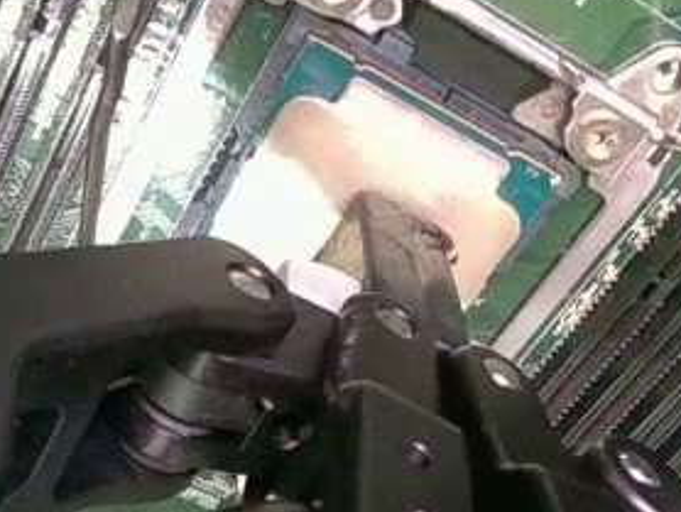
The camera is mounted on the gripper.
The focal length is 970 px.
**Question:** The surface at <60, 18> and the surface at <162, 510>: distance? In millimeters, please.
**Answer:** Roughly 100 mm

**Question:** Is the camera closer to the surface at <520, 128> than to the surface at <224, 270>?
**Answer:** No

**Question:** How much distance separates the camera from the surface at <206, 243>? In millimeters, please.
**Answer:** Roughly 115 mm

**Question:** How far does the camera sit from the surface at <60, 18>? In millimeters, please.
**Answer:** Roughly 144 mm

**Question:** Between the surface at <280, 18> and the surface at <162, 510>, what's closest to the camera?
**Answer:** The surface at <280, 18>

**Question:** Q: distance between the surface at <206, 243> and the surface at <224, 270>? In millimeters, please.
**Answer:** Roughly 6 mm

